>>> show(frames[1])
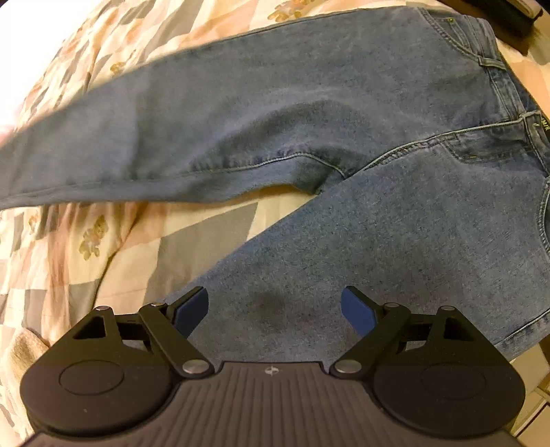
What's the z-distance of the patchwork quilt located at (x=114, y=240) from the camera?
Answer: 32.2 cm
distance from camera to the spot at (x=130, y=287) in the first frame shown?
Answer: 30.0 cm
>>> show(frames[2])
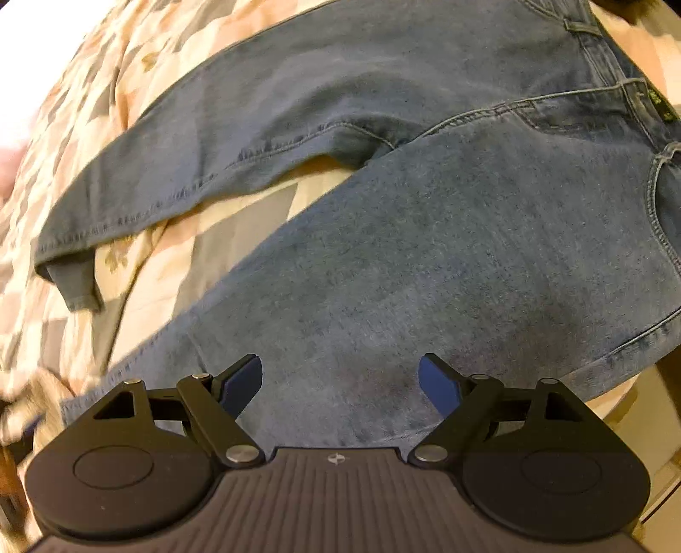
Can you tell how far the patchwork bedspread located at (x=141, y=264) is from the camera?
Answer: 35.1 cm
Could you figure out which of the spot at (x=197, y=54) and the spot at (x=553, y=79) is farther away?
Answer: the spot at (x=197, y=54)
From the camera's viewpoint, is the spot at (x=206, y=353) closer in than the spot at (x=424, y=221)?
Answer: no
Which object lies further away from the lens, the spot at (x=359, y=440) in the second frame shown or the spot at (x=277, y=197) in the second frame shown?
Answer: the spot at (x=277, y=197) in the second frame shown
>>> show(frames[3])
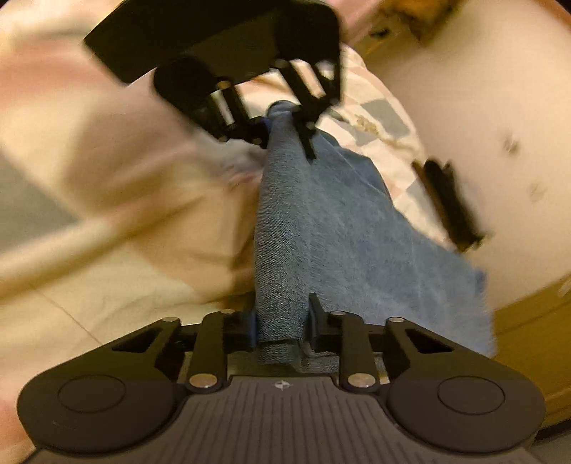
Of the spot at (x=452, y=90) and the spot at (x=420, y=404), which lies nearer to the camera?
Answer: the spot at (x=420, y=404)
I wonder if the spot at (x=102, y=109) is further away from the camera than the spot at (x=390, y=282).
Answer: no
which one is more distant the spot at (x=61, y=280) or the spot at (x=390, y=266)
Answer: the spot at (x=390, y=266)
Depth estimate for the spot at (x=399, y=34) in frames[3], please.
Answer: 142.6 cm
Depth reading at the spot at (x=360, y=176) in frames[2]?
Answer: 22.1 cm
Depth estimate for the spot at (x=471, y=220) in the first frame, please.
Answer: 17.9 cm
